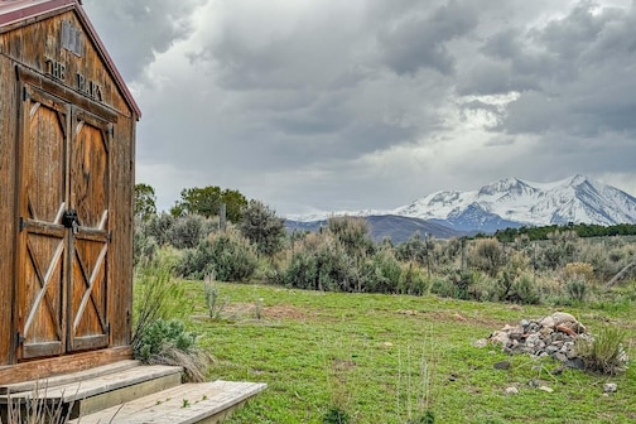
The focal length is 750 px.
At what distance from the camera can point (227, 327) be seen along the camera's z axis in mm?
12506

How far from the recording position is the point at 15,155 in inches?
257

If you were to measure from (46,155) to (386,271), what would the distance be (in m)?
15.2

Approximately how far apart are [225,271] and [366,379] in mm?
12028

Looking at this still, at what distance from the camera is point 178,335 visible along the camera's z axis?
909 cm

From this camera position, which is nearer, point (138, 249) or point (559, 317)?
point (559, 317)

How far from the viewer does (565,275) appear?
24813mm

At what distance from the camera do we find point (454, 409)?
27.5 feet

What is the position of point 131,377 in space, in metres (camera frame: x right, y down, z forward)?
(-1.80, 1.61, 7.34)

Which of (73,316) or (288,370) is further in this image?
(288,370)

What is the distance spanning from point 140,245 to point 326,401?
1239cm

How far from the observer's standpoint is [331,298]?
18332 mm

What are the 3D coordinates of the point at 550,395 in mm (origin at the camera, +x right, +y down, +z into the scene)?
(2856, 2251, 9325)

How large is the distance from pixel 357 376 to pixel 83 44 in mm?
5107

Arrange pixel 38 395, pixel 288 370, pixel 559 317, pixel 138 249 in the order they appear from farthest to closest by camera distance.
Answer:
pixel 138 249, pixel 559 317, pixel 288 370, pixel 38 395

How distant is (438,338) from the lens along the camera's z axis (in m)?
12.8

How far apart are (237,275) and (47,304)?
564 inches

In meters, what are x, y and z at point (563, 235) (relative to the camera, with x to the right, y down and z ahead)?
(12.56, 1.19, 38.68)

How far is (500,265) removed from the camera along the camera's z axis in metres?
27.4

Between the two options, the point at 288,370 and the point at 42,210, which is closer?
the point at 42,210

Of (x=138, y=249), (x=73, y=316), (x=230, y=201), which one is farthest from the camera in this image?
(x=230, y=201)

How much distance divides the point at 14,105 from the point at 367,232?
19.0 m

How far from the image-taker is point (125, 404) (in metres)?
6.91
